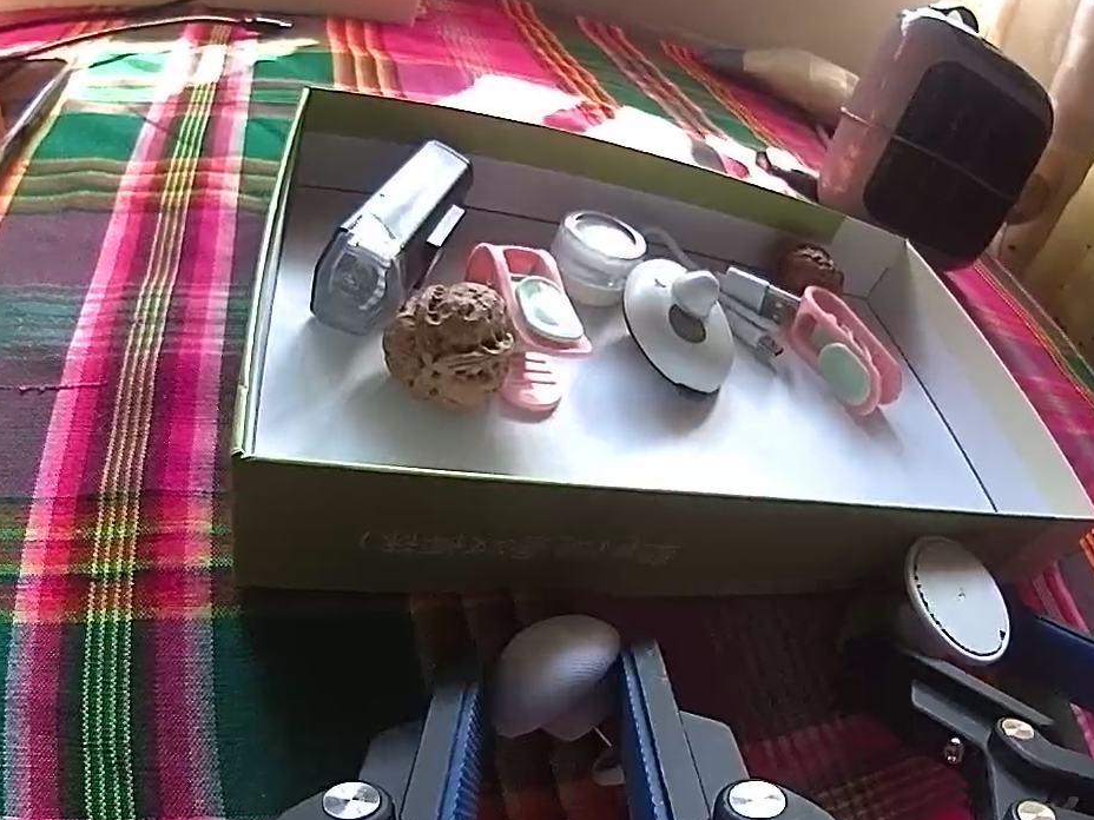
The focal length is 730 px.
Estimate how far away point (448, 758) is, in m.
0.088
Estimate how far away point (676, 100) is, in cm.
40.6
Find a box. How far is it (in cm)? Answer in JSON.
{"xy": [416, 523], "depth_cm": 11.4}
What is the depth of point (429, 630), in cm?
13.1
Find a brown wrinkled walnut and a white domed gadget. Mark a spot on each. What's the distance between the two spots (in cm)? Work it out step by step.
Brown wrinkled walnut: at (448, 343), depth ≈ 14.6 cm
White domed gadget: at (547, 683), depth ≈ 11.0 cm
Gap in the image plane ≈ 6.3 cm
Depth gap = 14.6 - 11.0 = 3.6 cm
Distance = √(gap in the image plane² + depth gap²) = √(6.3² + 3.6²) = 7.3 cm
